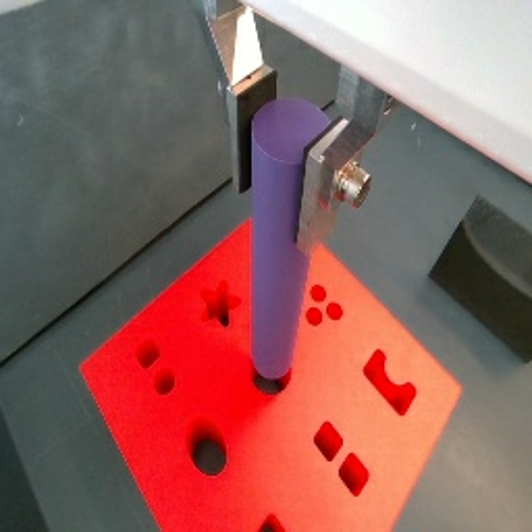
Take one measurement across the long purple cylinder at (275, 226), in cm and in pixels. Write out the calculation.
Physical span ≈ 16.1 cm
Endpoints: (257, 369), (293, 97)
Apparent span = sqrt((293 - 257)^2 + (369 - 97)^2) = 274 px
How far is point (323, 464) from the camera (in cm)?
24.2
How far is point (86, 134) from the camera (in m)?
0.339
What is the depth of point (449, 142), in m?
0.521
